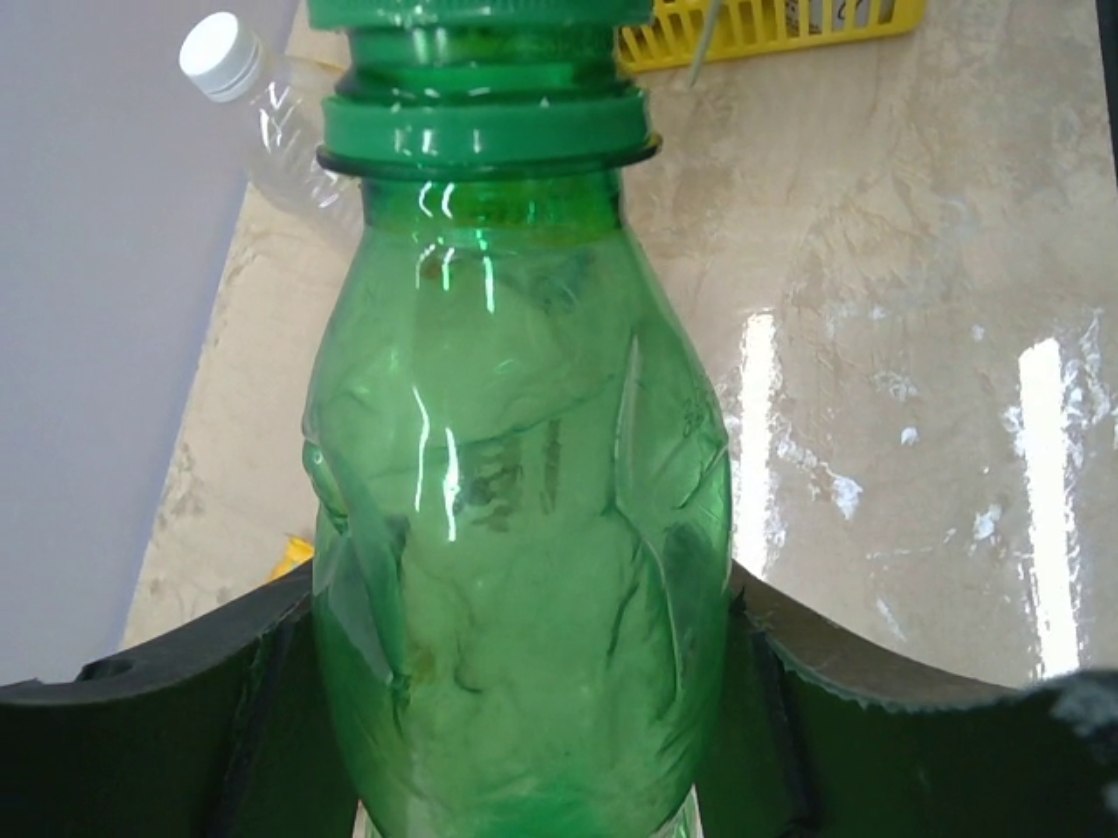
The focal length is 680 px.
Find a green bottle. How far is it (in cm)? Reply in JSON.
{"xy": [514, 454], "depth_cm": 6.9}
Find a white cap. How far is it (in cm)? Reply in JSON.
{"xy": [222, 53], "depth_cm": 33.8}
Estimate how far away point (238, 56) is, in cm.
34.1
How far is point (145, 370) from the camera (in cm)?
59.2
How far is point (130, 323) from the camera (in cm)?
58.0
